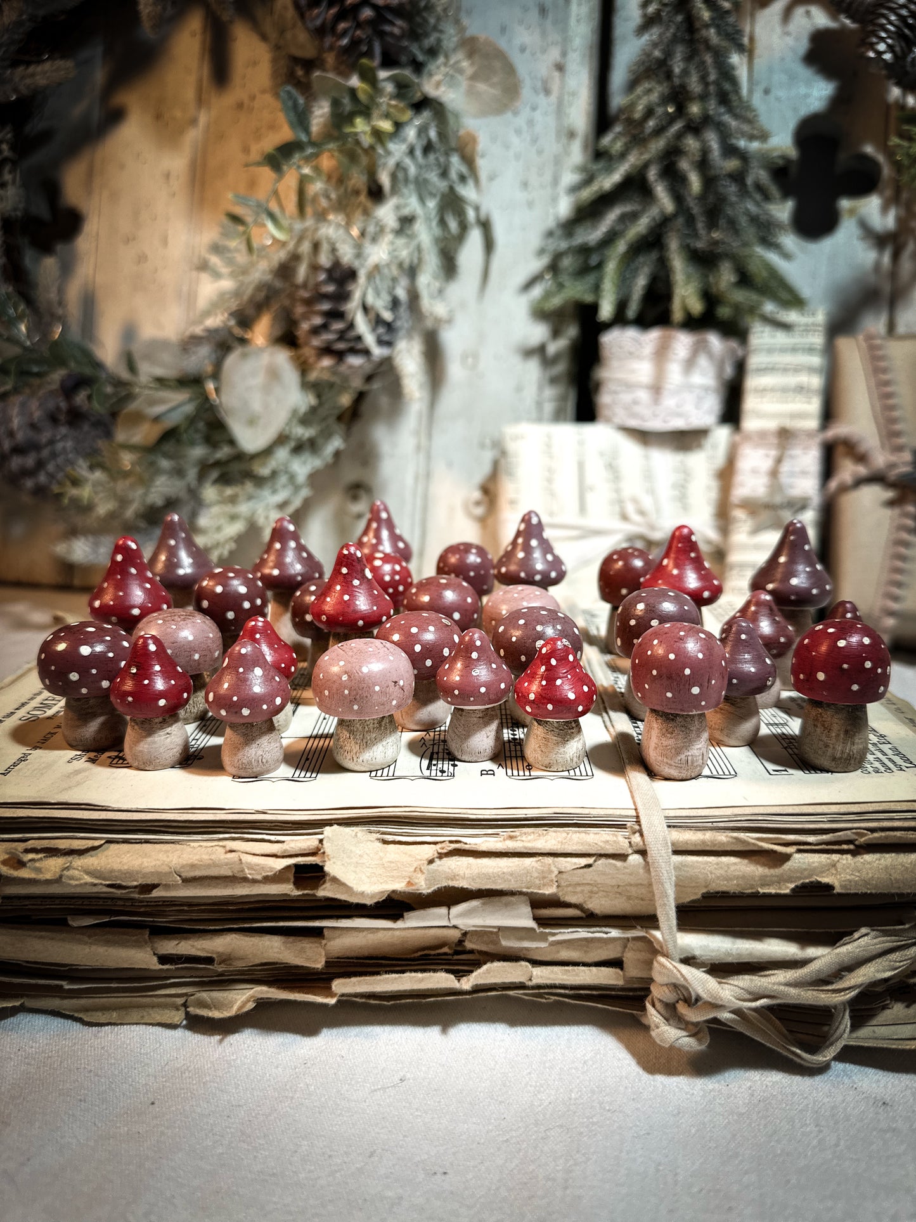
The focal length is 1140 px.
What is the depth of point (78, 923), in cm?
29.9
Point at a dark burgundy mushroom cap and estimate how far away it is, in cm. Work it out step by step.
Position in the image: (842, 664)
Opposite edges: (792, 659), (889, 668)
Size in the image = √((889 - 792)² + (668 - 659)²) = 97 px
Actual size ≈ 2.7 cm
Depth = focal length × actual size / size in the image = 1140 × 2.7 / 97 = 31.7 cm
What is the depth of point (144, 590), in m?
0.358
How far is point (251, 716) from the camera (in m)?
0.308
